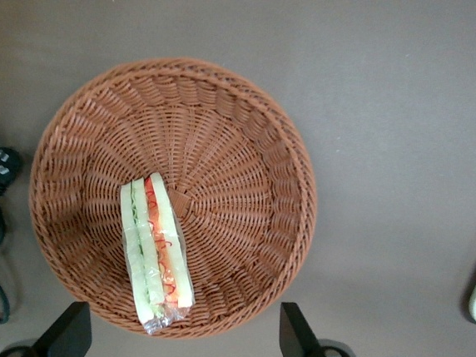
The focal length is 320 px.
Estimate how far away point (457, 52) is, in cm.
34.2
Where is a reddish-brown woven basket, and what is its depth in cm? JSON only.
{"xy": [252, 166], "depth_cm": 35.6}
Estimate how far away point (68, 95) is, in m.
0.356
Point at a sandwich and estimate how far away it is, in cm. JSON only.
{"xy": [156, 250], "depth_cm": 29.6}
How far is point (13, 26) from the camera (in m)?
0.340
